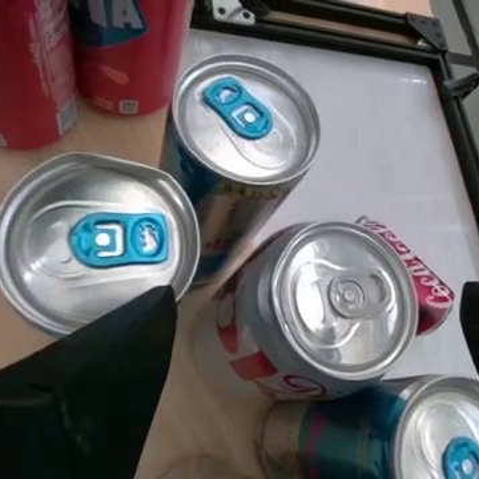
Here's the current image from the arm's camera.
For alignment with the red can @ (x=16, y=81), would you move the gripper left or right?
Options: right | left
left
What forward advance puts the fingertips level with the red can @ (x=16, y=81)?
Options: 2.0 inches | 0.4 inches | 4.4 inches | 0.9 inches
4.4 inches
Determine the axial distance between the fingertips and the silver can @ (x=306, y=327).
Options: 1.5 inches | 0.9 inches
0.9 inches
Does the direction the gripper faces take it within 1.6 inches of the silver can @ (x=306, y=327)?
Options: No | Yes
Yes
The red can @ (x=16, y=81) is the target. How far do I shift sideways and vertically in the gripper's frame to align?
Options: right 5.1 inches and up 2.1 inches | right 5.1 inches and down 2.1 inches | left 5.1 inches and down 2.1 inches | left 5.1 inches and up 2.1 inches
left 5.1 inches and up 2.1 inches
